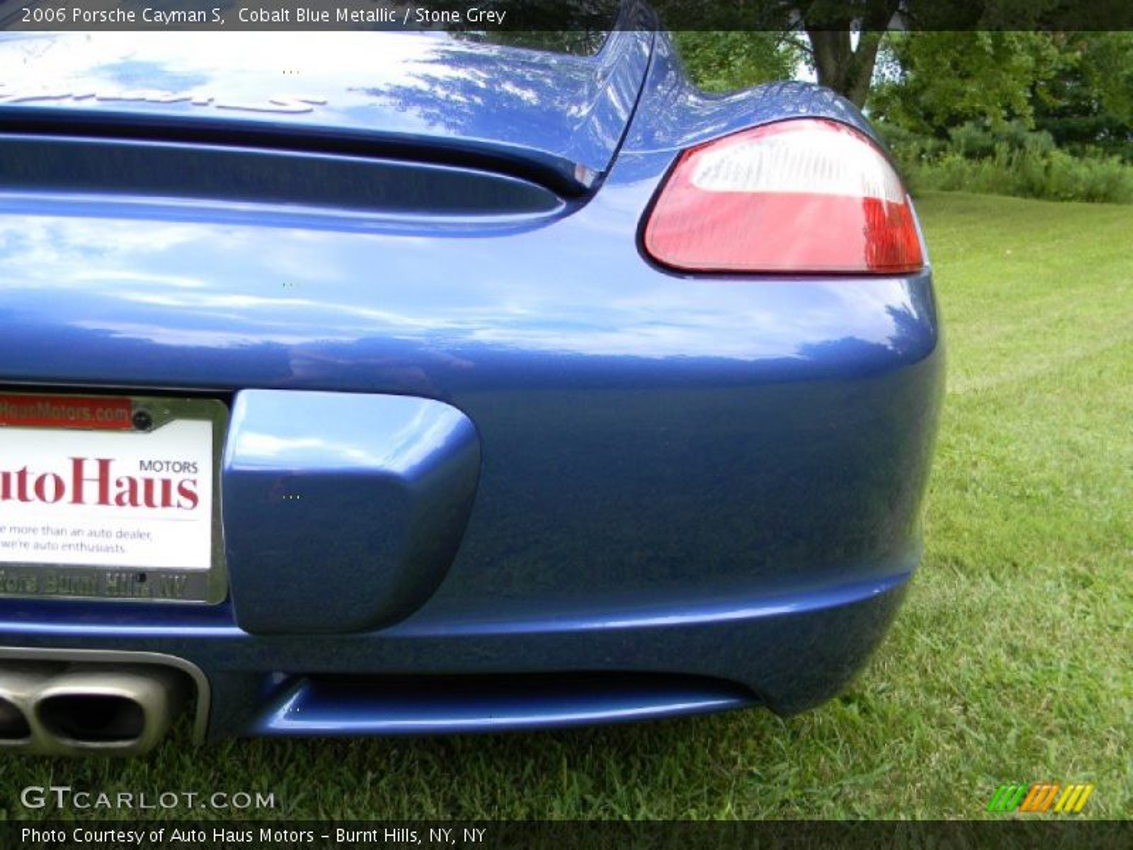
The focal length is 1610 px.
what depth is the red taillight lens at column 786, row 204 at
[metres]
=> 1.43 meters
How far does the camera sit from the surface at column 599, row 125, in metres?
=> 1.46 meters
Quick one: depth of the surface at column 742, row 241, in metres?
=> 1.40 meters
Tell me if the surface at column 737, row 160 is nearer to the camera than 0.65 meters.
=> no
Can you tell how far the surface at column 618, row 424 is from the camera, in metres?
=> 1.33 meters
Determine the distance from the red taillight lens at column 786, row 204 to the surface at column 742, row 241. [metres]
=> 0.06 meters
